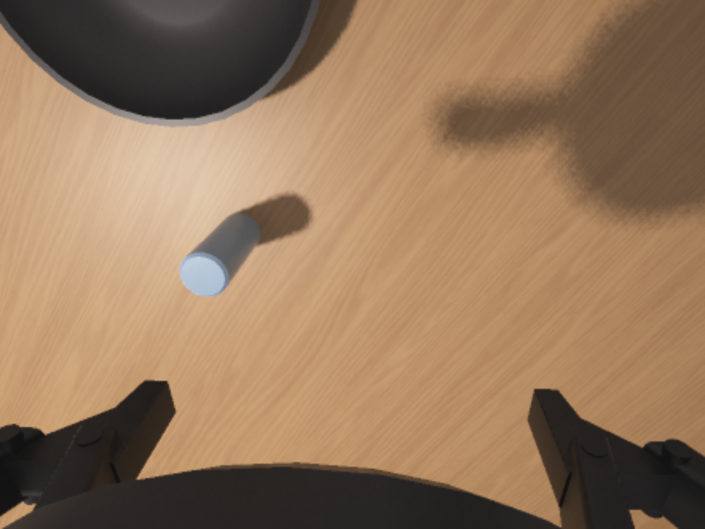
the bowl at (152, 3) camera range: 22 cm.
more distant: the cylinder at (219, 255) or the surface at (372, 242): The surface at (372, 242).
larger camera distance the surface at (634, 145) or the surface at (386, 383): The surface at (386, 383).
